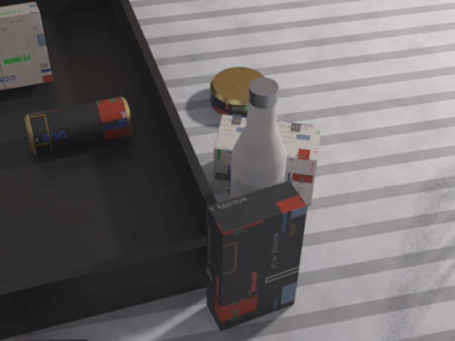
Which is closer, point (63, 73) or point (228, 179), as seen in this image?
point (228, 179)

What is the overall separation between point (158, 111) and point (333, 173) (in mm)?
249

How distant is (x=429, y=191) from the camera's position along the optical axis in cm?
100.8

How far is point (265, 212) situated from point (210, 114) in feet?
1.241

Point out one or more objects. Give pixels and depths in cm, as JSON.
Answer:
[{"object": "box", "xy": [254, 253], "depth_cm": 77.8}]

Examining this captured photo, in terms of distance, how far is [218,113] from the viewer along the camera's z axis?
3.618 feet

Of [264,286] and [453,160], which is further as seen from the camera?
[453,160]

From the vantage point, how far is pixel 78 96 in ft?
3.693

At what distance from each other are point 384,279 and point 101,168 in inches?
15.25

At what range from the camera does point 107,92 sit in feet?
3.716

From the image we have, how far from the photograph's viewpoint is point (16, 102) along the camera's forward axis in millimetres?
1113

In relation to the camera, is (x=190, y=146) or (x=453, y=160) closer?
(x=190, y=146)

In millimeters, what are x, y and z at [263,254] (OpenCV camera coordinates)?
(36, 85, 786)

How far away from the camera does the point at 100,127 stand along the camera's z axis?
3.358ft

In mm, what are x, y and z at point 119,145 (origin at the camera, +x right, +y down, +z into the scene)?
(-146, -33, 1053)

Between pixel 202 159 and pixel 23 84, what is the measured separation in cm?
28.3

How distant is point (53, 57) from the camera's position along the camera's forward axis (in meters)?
1.189

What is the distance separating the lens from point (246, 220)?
2.452 feet
